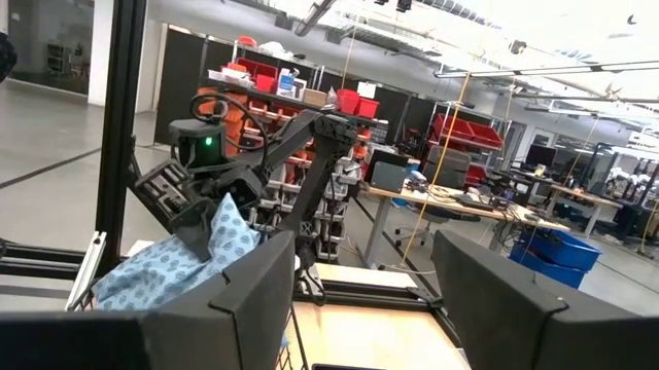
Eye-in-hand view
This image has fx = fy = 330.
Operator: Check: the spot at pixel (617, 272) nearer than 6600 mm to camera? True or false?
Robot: True
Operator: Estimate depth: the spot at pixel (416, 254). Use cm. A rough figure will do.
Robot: About 303 cm
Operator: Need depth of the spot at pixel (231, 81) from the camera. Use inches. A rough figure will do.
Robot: About 92 in
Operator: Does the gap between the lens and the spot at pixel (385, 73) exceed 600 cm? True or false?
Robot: False
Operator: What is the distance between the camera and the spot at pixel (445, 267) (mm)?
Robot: About 95 mm
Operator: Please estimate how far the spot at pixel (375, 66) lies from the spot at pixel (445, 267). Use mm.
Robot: About 5112 mm
